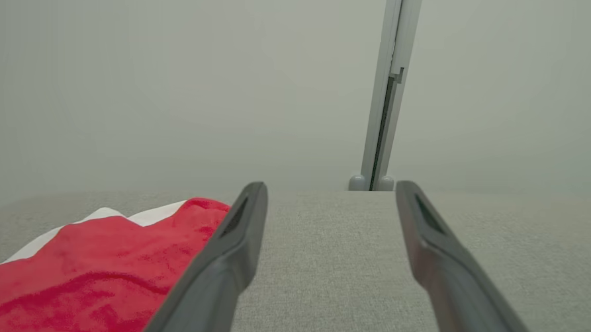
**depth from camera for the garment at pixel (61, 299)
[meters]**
Around 0.235 m.

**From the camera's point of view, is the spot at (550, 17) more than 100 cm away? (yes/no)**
No

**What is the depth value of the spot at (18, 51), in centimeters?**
66.2 cm from the camera.

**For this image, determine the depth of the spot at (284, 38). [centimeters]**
The camera is 65.8 cm from the spot at (284, 38).

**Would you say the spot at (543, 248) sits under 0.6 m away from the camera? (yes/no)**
Yes

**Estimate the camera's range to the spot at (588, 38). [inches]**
25.5 in.

